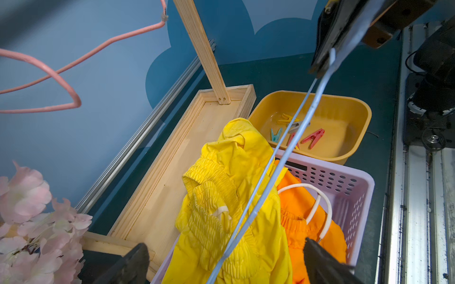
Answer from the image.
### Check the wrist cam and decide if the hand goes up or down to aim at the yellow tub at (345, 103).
Up

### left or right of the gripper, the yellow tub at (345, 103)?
Right

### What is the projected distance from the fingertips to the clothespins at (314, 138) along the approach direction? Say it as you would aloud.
Twelve inches

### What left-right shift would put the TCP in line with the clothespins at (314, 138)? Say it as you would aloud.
Nine inches to the right

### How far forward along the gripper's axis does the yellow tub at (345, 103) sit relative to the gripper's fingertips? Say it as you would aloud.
Twelve inches

